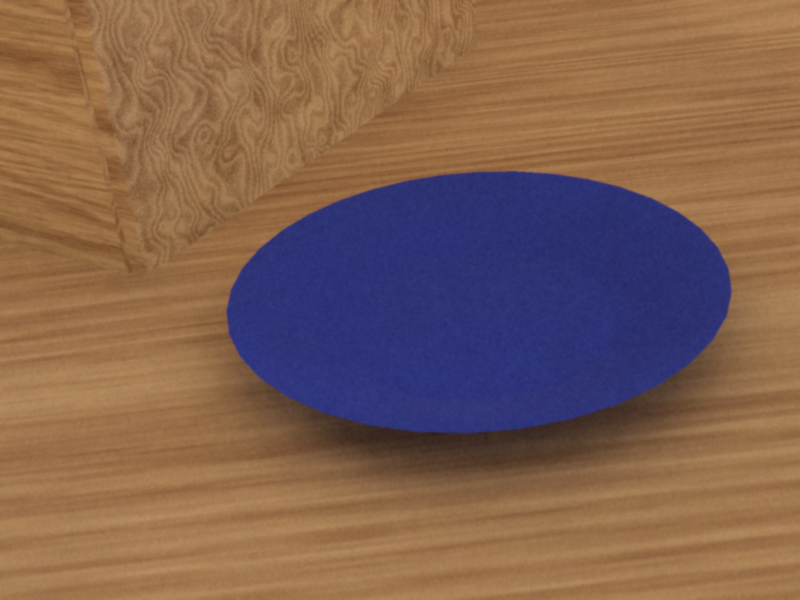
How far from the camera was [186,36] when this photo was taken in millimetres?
535

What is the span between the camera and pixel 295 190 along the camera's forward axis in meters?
0.607

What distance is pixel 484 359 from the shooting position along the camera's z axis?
1.491 ft

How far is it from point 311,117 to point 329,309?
0.561ft

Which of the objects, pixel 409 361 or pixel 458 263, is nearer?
pixel 409 361

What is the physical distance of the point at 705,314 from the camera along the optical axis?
17.25 inches

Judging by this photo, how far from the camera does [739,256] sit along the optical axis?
1.675 ft

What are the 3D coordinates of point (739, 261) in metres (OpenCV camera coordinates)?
(0.145, -0.016, 0.507)

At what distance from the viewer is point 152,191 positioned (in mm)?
537

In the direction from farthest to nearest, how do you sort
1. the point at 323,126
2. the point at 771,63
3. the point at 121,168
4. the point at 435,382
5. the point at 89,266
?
the point at 771,63 > the point at 323,126 > the point at 89,266 > the point at 121,168 > the point at 435,382

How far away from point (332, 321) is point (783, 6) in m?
0.452

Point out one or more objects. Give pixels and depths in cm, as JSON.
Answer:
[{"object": "plate", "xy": [479, 301], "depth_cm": 49.1}]

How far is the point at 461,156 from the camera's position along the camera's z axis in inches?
24.57

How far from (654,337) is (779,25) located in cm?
38.6

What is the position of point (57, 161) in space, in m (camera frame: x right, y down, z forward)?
(-0.154, -0.062, 0.533)

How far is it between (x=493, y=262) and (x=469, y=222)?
0.029 metres

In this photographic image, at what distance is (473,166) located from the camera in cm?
61.2

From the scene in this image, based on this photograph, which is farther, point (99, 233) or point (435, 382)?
point (99, 233)
